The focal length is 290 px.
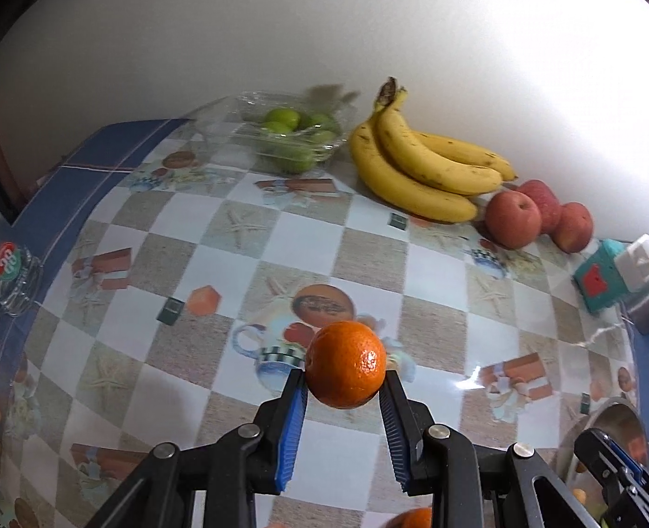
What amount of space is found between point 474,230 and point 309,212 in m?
0.20

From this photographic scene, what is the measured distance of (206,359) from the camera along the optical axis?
202mm

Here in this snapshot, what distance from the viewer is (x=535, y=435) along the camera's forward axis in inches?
6.98

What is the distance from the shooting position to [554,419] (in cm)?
18.5

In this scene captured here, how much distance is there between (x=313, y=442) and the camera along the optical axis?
6.88 inches

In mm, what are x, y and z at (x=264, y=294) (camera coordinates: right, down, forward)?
(-51, 25, 240)

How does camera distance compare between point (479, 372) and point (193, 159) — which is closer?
point (479, 372)

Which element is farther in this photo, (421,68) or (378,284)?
(421,68)

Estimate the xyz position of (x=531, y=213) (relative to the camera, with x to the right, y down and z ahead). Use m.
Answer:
(0.240, -0.068, 0.269)

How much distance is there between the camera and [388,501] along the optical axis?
15.0cm

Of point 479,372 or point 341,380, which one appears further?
point 479,372

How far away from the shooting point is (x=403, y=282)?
10.12 inches

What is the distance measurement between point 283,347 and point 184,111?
46.1 centimetres

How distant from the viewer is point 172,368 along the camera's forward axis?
194 mm

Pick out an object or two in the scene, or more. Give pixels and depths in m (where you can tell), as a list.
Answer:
- glass mug (3, 272)
- orange tangerine (345, 364): 0.097 m
- patterned tablecloth (289, 235): 0.277 m

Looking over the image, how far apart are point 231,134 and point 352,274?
0.22m

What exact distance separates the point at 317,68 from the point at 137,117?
1.226ft

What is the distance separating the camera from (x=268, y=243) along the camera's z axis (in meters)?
0.27
